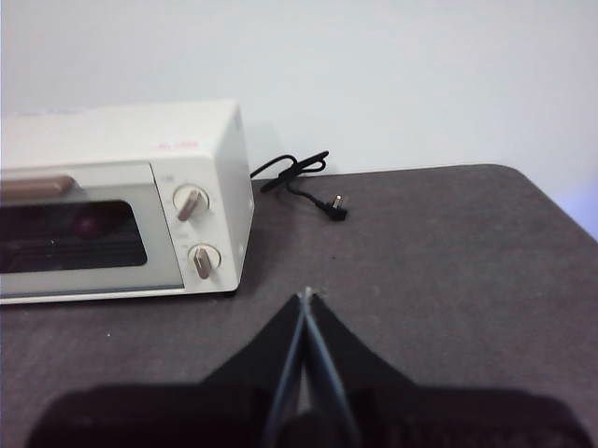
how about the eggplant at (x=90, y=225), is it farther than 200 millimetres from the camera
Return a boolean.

True

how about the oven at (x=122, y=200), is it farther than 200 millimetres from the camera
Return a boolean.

True

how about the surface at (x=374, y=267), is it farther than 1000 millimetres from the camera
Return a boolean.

False

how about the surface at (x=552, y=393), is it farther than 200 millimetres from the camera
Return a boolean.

True

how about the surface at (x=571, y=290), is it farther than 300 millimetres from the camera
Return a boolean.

True

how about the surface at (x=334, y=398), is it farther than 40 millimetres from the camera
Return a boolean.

True

